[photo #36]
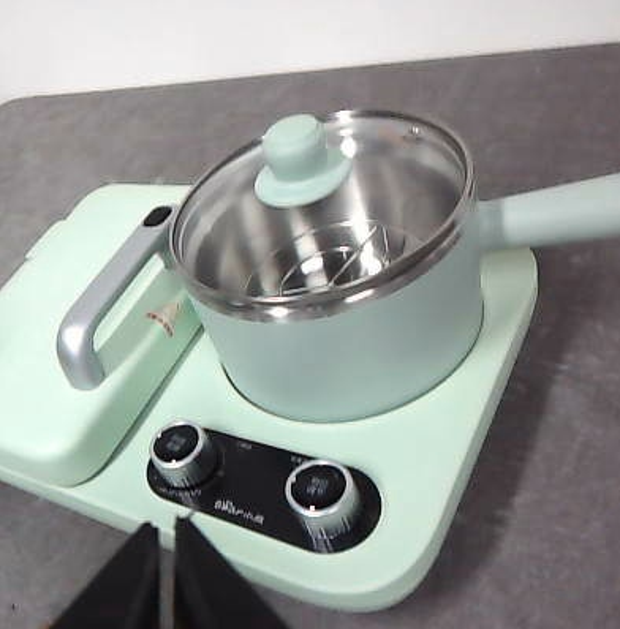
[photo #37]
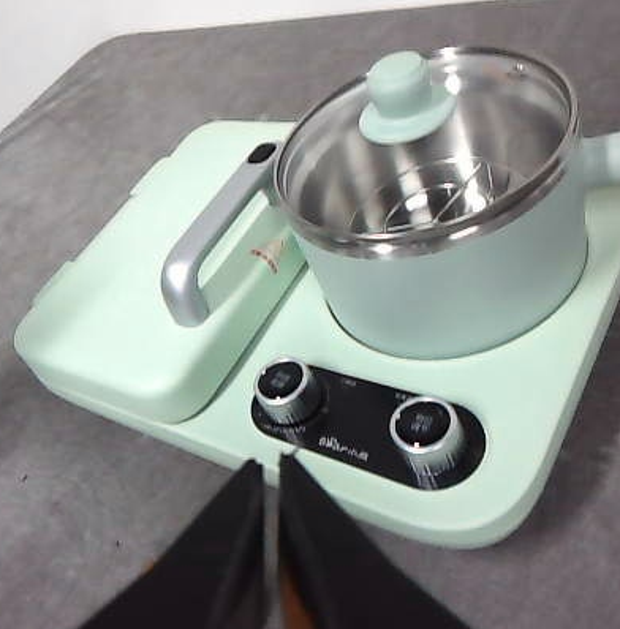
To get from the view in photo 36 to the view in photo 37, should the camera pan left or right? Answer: left
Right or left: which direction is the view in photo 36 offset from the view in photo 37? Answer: right
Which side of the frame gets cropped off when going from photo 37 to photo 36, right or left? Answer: left
